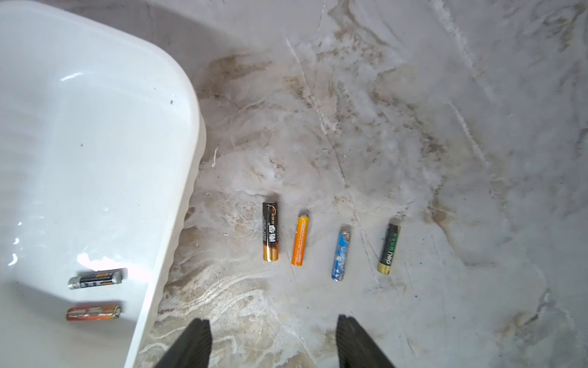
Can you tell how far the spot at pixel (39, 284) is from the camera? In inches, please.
7.9 in.
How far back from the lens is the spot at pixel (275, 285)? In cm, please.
22.8 cm.
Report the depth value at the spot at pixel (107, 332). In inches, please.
7.9 in.
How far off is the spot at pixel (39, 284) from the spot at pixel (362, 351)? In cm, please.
28.6 cm.
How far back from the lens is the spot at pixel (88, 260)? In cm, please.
20.6 cm.
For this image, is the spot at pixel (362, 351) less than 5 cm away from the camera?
No.
